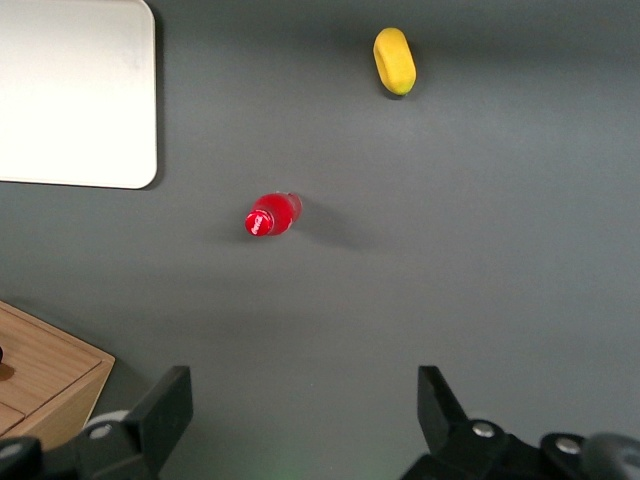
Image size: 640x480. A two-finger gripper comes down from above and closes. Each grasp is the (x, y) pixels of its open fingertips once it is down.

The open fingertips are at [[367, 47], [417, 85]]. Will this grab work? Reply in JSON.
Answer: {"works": true}

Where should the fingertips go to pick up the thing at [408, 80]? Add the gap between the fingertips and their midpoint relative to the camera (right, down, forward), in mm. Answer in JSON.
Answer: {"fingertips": [[371, 73], [415, 55]], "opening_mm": 67, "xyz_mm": [98, -252, 548]}

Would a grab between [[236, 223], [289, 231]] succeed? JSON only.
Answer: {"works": true}

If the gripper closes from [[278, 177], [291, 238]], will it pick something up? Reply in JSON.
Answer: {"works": false, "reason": "slips"}

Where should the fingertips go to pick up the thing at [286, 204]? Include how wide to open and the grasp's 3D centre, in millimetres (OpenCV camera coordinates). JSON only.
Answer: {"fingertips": [[260, 190], [276, 250]], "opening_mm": 71, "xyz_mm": [-64, -23, 441]}

